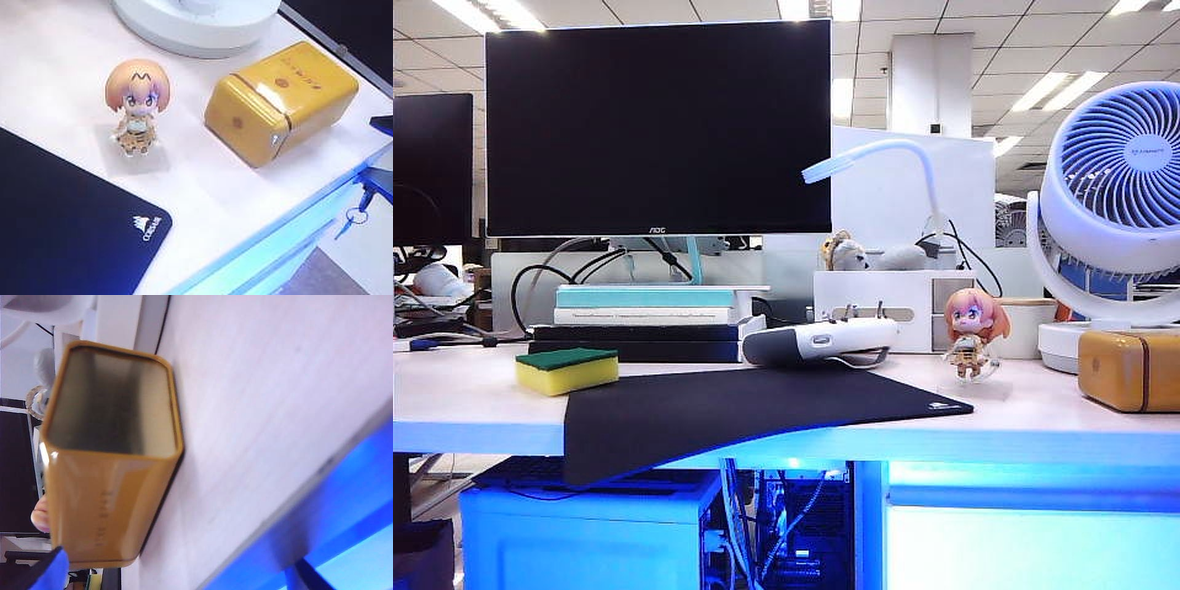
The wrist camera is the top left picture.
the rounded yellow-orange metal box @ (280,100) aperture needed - 9.1 cm.
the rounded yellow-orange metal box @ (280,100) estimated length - 14.6 cm.
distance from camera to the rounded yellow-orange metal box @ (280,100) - 54.2 cm.
